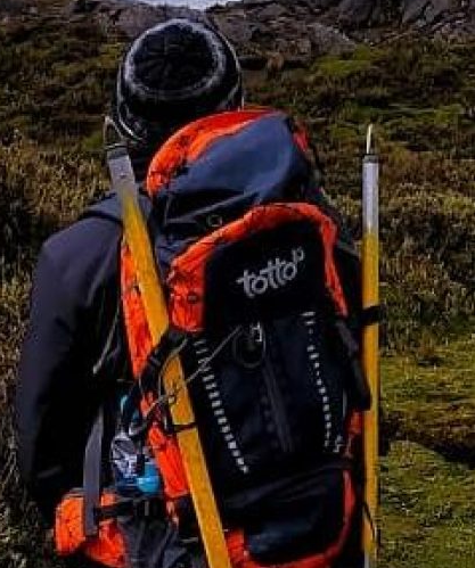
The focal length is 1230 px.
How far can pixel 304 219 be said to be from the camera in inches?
101

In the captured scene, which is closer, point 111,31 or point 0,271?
point 0,271

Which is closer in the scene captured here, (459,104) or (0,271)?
(0,271)

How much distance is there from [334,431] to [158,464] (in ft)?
1.20

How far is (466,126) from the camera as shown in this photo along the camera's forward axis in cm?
2394

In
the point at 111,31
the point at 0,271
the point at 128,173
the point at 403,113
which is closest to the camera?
the point at 128,173

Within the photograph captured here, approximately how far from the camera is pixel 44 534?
455cm

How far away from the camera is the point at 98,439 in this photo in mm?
2770

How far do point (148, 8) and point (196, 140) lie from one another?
36.3 m

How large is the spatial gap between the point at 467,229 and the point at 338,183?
15.9 feet

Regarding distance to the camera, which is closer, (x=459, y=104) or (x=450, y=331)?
(x=450, y=331)

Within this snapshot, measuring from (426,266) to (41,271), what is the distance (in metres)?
7.74

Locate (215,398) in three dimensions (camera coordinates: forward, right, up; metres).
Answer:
(2.50, -0.04, -0.23)

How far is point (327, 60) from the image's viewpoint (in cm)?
3094

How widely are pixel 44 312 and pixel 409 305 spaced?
22.3ft

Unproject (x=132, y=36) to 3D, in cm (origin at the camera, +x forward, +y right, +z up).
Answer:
(3305, -283, 672)

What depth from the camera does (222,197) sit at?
252cm

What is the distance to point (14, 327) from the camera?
6.31m

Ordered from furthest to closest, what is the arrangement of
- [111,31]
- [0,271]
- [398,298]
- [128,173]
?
[111,31] → [398,298] → [0,271] → [128,173]

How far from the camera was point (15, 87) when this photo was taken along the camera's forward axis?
2656 centimetres

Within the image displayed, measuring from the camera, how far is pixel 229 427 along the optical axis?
8.23 ft

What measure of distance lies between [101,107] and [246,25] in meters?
16.2

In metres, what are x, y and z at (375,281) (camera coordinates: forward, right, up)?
(2.94, 0.32, 0.01)
